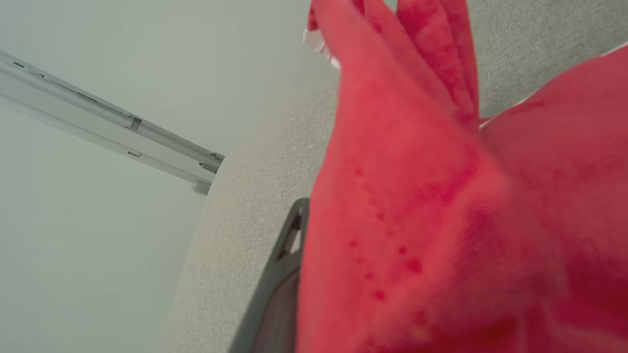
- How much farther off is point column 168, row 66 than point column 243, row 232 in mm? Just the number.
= 499
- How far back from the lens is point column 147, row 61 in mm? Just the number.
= 879
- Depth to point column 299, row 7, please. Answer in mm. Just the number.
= 677
